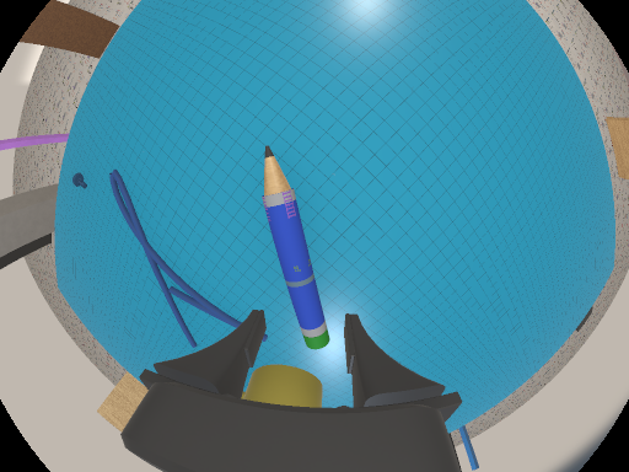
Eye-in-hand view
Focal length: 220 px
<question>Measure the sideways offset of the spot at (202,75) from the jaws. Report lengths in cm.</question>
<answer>Left: 7.4 cm</answer>
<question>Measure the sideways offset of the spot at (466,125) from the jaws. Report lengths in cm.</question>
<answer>Right: 10.5 cm</answer>
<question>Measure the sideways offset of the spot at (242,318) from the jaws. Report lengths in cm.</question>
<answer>Left: 5.6 cm</answer>
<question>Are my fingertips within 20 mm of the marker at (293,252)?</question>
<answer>No</answer>
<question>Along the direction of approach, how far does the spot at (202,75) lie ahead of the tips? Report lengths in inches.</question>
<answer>1.4 in</answer>
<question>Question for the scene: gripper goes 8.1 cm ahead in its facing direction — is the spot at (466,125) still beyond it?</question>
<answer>No</answer>
